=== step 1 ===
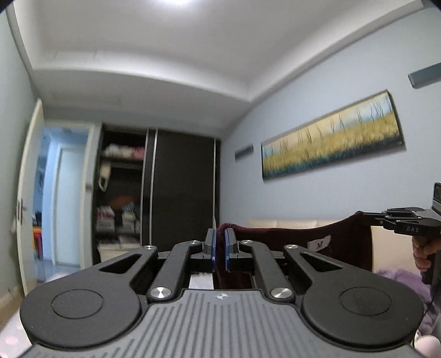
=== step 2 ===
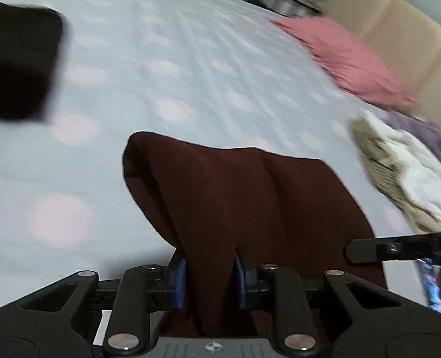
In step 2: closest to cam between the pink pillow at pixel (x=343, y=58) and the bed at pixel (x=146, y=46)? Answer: It looks like the bed is nearer.
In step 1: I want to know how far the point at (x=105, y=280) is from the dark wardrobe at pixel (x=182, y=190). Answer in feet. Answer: 9.3 ft or so.
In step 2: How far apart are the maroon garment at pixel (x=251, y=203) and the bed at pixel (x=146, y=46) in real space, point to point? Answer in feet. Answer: Estimated: 2.0 ft.
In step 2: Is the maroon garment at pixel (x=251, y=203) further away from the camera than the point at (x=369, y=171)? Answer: no
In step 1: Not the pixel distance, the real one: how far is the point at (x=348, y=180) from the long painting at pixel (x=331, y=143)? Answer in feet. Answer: The distance is about 1.1 ft.
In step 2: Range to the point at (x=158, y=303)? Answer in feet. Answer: Somewhere near 0.3 ft.
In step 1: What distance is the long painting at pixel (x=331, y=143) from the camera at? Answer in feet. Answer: Around 4.7 ft.
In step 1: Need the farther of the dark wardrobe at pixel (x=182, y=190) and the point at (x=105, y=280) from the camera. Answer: That's the dark wardrobe at pixel (x=182, y=190).
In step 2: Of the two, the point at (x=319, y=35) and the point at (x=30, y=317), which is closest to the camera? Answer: The point at (x=30, y=317).
